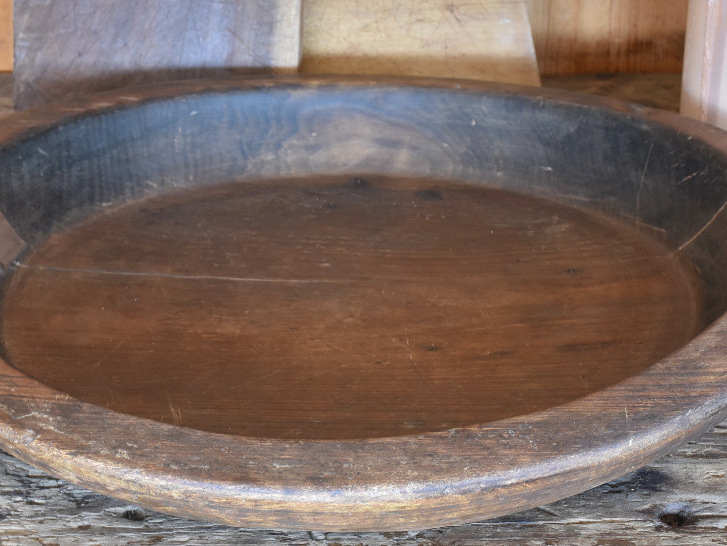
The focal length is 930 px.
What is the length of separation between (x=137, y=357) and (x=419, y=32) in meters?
0.57

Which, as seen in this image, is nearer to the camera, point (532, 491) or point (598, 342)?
point (532, 491)

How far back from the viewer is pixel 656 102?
3.69 feet

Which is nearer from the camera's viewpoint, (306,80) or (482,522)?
(482,522)

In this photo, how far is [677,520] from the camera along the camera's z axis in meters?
0.55

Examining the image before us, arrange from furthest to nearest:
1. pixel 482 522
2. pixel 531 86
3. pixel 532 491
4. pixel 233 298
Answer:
pixel 531 86 → pixel 233 298 → pixel 482 522 → pixel 532 491

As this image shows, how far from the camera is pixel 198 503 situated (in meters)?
0.41

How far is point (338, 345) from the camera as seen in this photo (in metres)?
0.64

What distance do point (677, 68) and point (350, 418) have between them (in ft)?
2.86

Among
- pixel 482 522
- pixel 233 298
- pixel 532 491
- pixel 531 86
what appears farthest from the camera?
pixel 531 86

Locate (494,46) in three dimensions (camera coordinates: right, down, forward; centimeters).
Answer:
(15, -25, 104)

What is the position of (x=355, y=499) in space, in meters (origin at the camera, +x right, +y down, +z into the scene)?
(0.00, 0.10, 0.41)

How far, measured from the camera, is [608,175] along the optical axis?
0.84 m

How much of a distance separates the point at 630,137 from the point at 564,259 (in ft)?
0.50

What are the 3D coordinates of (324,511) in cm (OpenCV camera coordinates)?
(-2, 10, 41)

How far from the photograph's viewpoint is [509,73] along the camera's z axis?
1.05 metres

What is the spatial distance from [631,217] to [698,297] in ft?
0.48

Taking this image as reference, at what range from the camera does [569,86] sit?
46.5 inches

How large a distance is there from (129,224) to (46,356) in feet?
0.72

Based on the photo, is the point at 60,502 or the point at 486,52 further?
the point at 486,52

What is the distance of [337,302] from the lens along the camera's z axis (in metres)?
0.70

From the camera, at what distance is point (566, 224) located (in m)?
0.81

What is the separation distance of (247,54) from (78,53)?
0.17 metres
